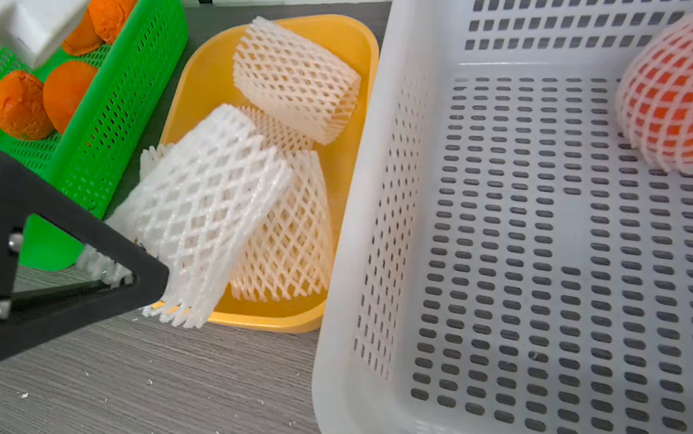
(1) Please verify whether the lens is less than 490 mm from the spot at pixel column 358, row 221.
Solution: yes
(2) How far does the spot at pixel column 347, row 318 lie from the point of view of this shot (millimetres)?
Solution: 177 mm
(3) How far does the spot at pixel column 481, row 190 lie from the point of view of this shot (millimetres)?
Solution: 315 mm
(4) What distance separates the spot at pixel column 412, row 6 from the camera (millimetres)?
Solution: 264 mm
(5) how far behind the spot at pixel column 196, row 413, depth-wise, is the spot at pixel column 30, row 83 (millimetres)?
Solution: 102 mm
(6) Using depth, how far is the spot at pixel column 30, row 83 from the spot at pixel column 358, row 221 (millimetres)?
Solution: 394 mm
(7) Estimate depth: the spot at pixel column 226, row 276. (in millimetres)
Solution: 169 mm
